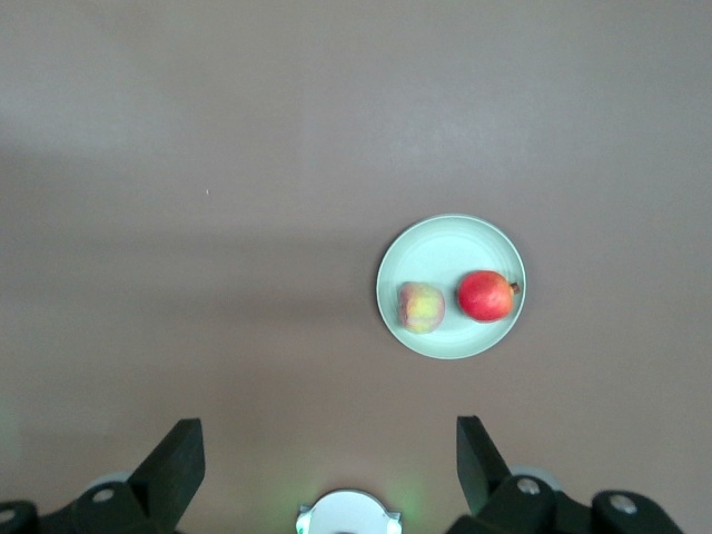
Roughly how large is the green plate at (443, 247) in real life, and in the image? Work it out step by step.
Physical span ≈ 22.4 cm
Endpoints: (376, 287), (525, 287)
Apparent span = 525 - 376 = 149 px
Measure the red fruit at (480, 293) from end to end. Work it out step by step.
Physical span ≈ 7.8 cm
Endpoints: (460, 283), (511, 308)
Apparent span = sqrt((511 - 460)^2 + (308 - 283)^2) = 57 px
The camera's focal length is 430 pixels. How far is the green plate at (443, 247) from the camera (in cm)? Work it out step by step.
Depth = focal length * physical span / apparent span = 430 * 22.4 / 149 = 64.6 cm
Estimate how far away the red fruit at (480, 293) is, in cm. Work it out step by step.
Depth = focal length * physical span / apparent span = 430 * 7.8 / 57 = 58.8 cm
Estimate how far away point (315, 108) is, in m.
0.630
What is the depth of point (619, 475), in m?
0.723
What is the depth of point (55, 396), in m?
0.757
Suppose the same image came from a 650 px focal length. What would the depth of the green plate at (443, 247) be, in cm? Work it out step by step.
Depth = focal length * physical span / apparent span = 650 * 22.4 / 149 = 97.7 cm
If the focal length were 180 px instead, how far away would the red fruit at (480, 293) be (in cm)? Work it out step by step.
Depth = focal length * physical span / apparent span = 180 * 7.8 / 57 = 24.6 cm
